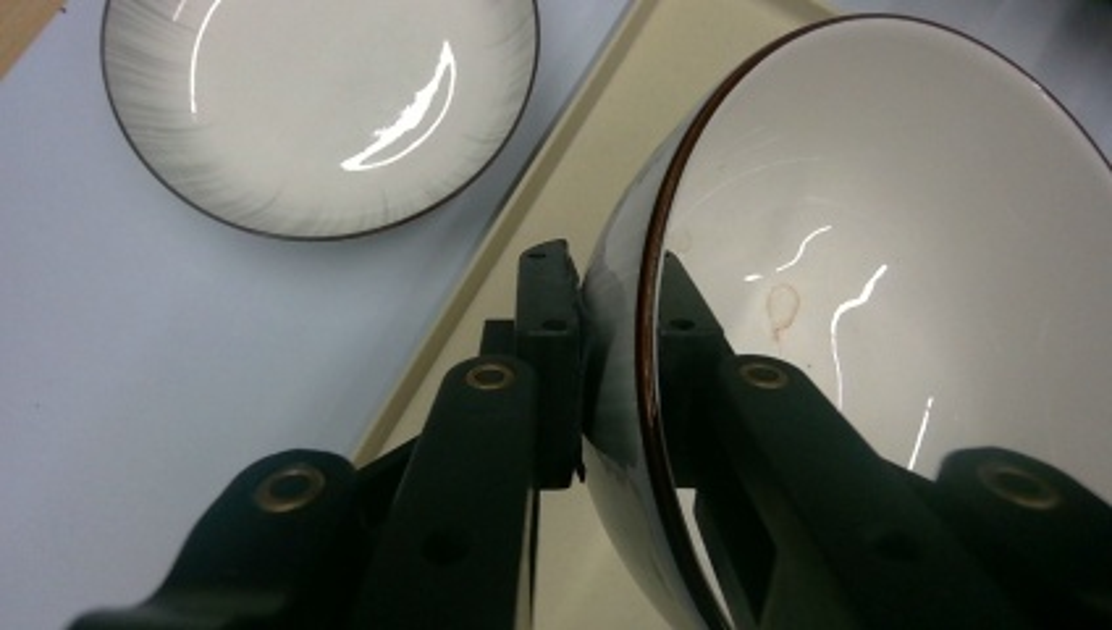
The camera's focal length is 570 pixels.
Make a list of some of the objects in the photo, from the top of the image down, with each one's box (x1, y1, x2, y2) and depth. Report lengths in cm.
white ceramic plate: [102, 0, 538, 239], 26.2 cm
beige tray: [357, 0, 831, 630], 27.6 cm

